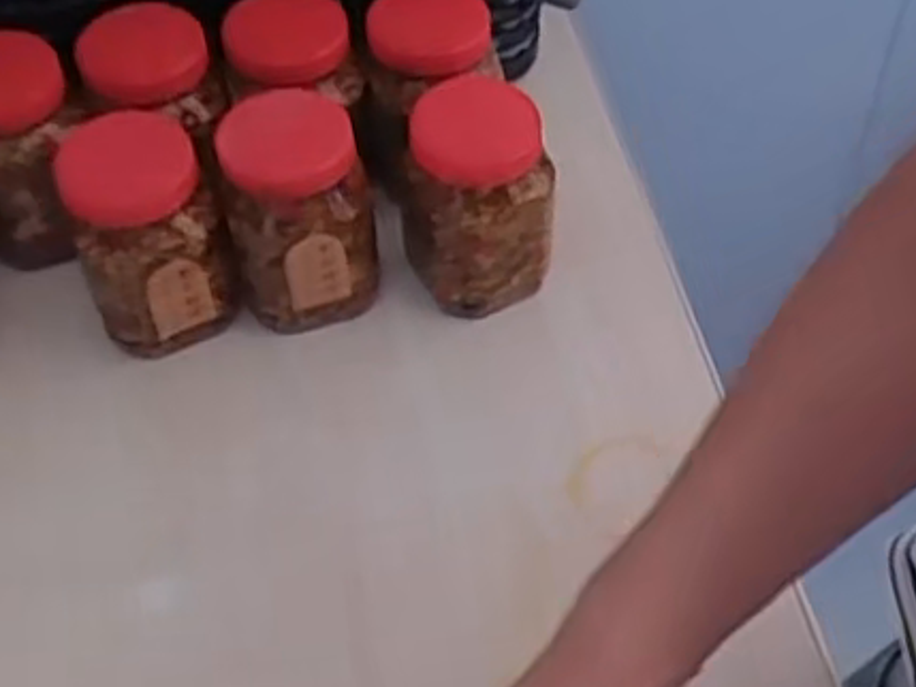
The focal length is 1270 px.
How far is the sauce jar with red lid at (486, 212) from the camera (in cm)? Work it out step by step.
Edge pixels: (477, 74), (477, 319)
Actual size ≈ 13.8 cm
Apparent size = 319 - 74 = 245 px
Depth = focal length * actual size / apparent size = 1270 * 13.8 / 245 = 71.5 cm
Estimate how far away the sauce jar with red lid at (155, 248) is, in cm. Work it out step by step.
Edge pixels: (108, 112), (187, 347)
Actual size ≈ 13.5 cm
Apparent size = sqrt((187 - 108)^2 + (347 - 112)^2) = 248 px
Depth = focal length * actual size / apparent size = 1270 * 13.5 / 248 = 69.1 cm
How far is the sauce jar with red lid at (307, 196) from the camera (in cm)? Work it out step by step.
Edge pixels: (267, 90), (324, 326)
Actual size ≈ 13.6 cm
Apparent size = sqrt((324 - 267)^2 + (326 - 90)^2) = 243 px
Depth = focal length * actual size / apparent size = 1270 * 13.6 / 243 = 71.1 cm
